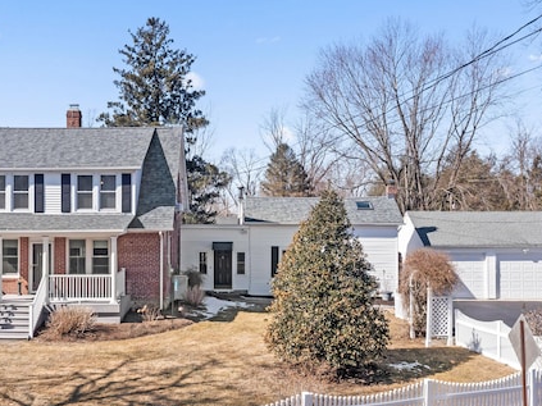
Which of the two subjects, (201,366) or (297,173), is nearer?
(201,366)

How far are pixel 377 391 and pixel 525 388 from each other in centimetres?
327

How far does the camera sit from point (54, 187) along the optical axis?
18863 millimetres

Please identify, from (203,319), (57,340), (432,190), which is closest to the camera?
(57,340)

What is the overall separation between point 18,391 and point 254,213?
16.8 m

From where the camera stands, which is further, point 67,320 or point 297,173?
point 297,173

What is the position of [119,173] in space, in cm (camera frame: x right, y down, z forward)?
(-572, -111, 1893)

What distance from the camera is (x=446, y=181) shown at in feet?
134

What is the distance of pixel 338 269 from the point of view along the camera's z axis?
1172 centimetres

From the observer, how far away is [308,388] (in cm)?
1094

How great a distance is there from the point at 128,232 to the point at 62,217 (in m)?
2.68

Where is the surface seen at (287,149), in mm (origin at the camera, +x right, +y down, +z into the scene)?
(1481, -4945, 47245)

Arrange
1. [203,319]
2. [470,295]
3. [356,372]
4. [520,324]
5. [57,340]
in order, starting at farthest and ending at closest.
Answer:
1. [470,295]
2. [203,319]
3. [57,340]
4. [356,372]
5. [520,324]

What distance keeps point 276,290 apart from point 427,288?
5616mm

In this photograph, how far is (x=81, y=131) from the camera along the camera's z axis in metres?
21.3

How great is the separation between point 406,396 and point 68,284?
42.0 feet

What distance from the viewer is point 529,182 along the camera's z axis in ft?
150

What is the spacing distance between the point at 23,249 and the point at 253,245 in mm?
10976

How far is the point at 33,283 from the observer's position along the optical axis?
1845 centimetres

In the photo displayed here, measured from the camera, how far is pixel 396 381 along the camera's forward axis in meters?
11.7

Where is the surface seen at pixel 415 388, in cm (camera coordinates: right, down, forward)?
(227, 293, 823)

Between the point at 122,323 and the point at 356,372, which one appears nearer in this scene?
the point at 356,372

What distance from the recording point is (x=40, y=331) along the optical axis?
15629mm
